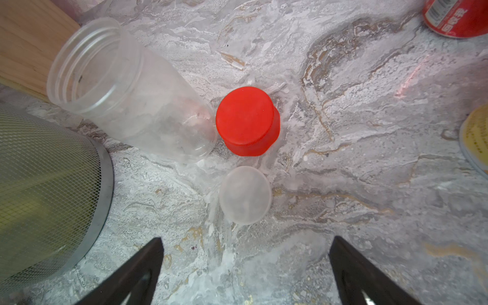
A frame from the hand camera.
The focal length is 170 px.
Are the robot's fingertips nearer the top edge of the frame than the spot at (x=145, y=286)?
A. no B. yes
B. yes

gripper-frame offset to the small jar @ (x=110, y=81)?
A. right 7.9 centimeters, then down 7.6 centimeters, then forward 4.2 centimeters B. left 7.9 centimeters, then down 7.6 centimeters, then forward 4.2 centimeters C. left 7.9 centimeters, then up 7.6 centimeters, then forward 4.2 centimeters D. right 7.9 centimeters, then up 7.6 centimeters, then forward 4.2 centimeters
C. left 7.9 centimeters, then up 7.6 centimeters, then forward 4.2 centimeters

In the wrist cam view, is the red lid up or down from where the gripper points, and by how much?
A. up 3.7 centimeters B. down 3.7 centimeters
A. up 3.7 centimeters

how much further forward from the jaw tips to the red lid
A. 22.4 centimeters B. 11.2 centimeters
B. 11.2 centimeters

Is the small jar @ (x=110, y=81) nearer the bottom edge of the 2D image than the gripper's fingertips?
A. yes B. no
B. no

